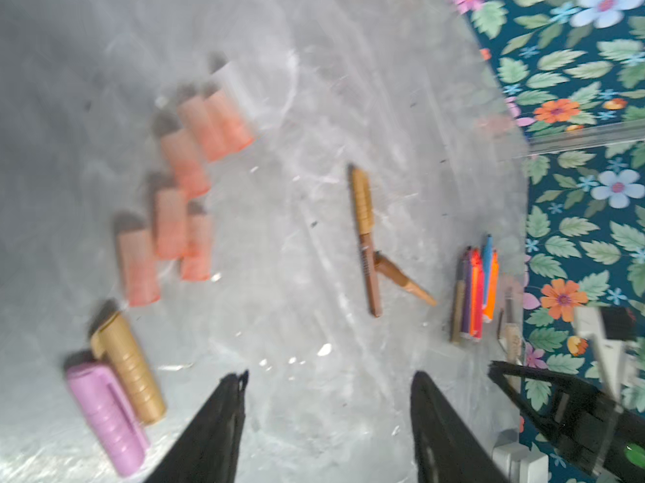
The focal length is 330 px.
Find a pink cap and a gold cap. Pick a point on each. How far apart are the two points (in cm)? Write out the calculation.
Pink cap: pixel (108, 415), depth ≈ 15.4 cm
Gold cap: pixel (130, 375), depth ≈ 16.2 cm
Difference in the image plane ≈ 1.5 cm
Depth difference = 16.2 − 15.4 = 0.8 cm
Distance = √(difference in the image plane² + depth difference²) = √(1.5² + 0.8²) = 1.7 cm
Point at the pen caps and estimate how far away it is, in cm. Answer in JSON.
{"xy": [179, 193], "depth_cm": 18.2}
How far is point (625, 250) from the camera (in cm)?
69.7
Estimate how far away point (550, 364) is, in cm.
72.2
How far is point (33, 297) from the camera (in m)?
0.146
